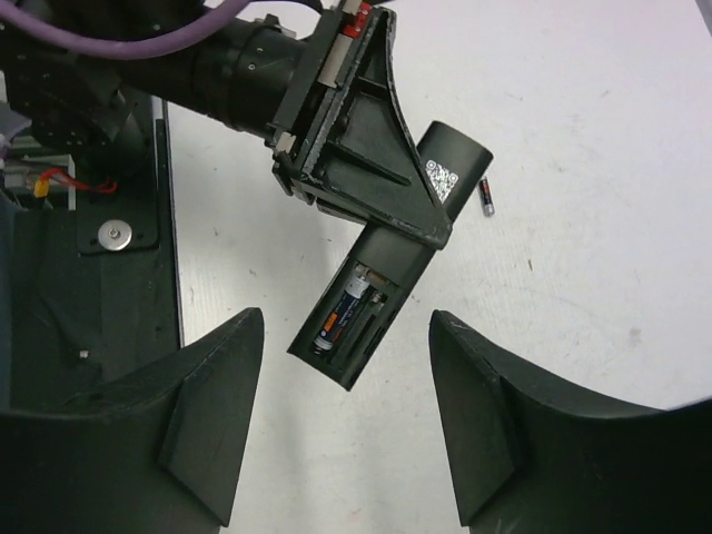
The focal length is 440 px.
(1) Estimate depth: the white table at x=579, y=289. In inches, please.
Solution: I'd say 17.8 inches.
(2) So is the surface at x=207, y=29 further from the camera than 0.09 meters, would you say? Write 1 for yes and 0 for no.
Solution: 1
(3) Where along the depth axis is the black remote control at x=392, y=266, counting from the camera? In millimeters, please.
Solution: 230 millimeters from the camera.
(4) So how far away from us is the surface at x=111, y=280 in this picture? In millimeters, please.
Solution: The surface at x=111, y=280 sits about 388 millimeters away.
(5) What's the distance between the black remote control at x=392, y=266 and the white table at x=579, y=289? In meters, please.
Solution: About 0.309 meters.
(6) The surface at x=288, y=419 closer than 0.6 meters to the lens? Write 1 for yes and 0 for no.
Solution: 1
